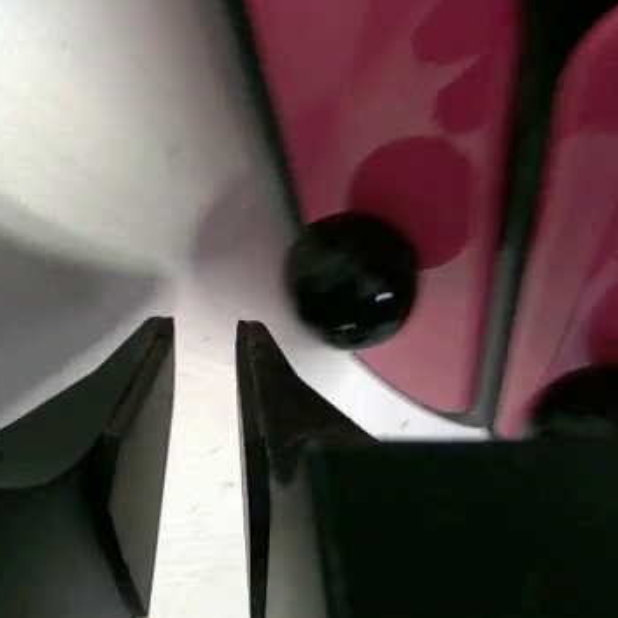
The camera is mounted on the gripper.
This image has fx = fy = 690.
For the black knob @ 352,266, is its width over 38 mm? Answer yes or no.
No
